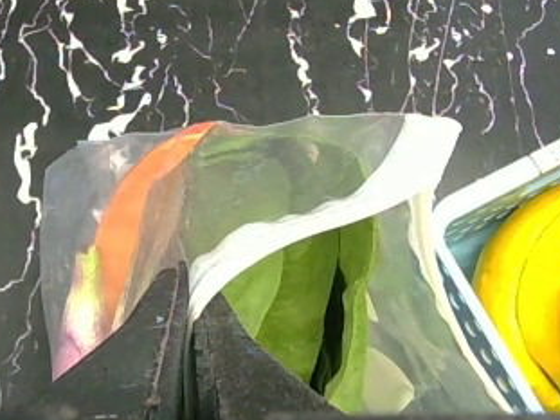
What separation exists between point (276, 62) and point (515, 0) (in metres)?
0.164

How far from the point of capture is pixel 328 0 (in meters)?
0.468

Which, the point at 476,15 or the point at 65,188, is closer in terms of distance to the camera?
the point at 65,188

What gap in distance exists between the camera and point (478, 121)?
45.1cm

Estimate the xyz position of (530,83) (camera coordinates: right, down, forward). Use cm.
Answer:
(15.6, -7.9, 46.2)

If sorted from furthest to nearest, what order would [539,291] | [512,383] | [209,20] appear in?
[209,20]
[539,291]
[512,383]

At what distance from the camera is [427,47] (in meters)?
0.464

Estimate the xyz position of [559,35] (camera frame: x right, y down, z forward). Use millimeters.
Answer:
(178, -113, 474)

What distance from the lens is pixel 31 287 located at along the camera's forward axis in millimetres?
398

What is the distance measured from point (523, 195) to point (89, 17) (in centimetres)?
28.5

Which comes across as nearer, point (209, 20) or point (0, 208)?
point (0, 208)

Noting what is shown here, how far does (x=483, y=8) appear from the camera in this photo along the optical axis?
1.560 feet

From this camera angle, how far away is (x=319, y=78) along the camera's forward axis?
45.1 cm

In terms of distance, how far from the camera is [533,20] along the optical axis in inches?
18.72

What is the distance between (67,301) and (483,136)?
0.269m

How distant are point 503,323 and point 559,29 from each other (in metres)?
0.219

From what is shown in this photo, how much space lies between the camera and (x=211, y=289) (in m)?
0.129

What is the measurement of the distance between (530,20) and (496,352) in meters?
0.247

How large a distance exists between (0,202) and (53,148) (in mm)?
46

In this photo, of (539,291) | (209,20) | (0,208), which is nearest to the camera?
(539,291)

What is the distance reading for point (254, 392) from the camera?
0.085 m

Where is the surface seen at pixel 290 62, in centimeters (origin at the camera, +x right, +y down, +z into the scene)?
(0.6, -9.4, 45.3)

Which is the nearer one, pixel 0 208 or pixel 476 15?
pixel 0 208
